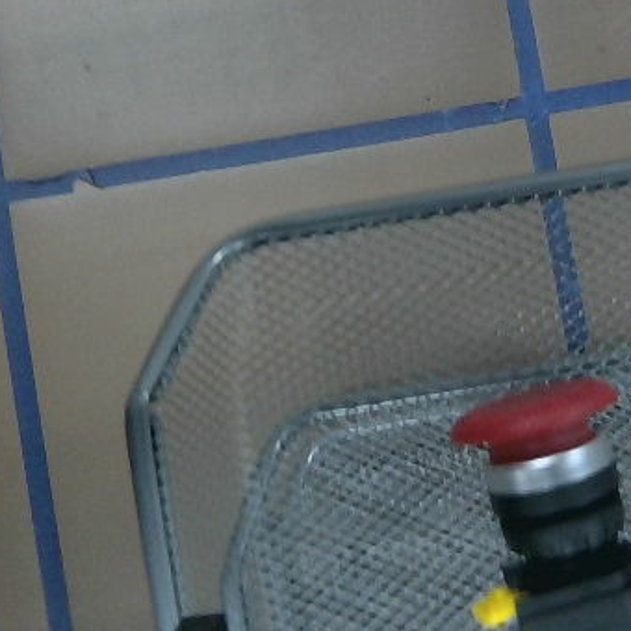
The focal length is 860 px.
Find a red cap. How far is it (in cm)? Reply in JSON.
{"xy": [540, 422], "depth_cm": 23.0}
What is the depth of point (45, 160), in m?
0.375
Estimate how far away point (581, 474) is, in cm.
22.0
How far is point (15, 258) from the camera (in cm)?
37.2
